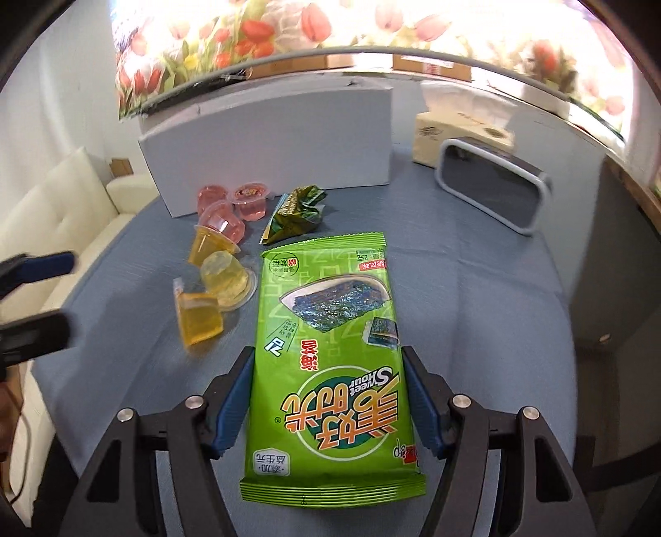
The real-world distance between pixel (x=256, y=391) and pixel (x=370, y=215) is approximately 199 mm.
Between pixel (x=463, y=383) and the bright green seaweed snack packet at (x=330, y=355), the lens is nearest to the bright green seaweed snack packet at (x=330, y=355).
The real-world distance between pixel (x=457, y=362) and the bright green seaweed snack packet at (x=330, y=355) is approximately 90 mm.
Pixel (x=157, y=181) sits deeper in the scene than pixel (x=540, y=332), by 99 mm.
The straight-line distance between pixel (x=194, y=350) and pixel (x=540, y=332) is 266 mm.
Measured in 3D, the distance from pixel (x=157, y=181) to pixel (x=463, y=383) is 364 mm.
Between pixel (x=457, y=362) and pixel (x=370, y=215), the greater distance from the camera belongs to pixel (x=370, y=215).
